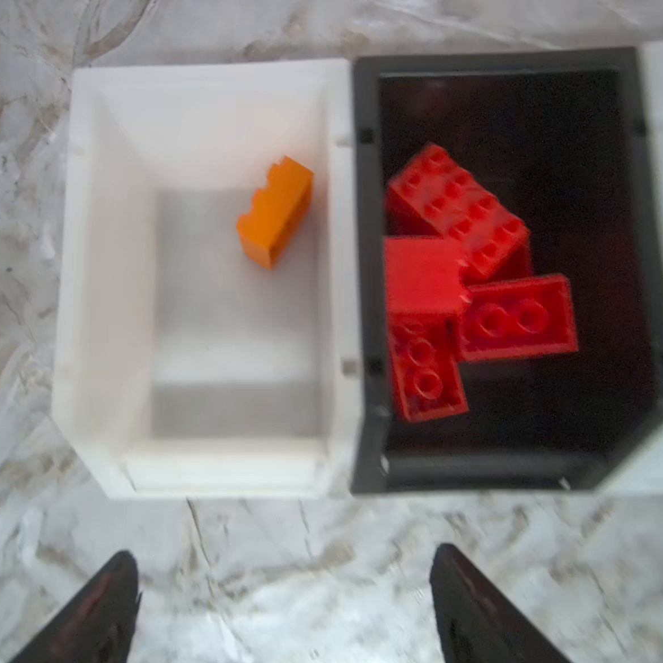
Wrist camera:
Question: Judging by true size rather than image size, which is smaller: the red lego at (x=517, y=320) or the white container at (x=209, y=386)?
A. the red lego
B. the white container
Answer: A

Question: Horizontally in the photo, is the path from the black container at (x=536, y=121) to the white container at (x=209, y=386) to the right or to the left?
A. right
B. left
Answer: B

Question: When the red lego at (x=517, y=320) is moved to the small orange brick at (x=265, y=227), does it go right or left in the photo?
A. left
B. right
Answer: A

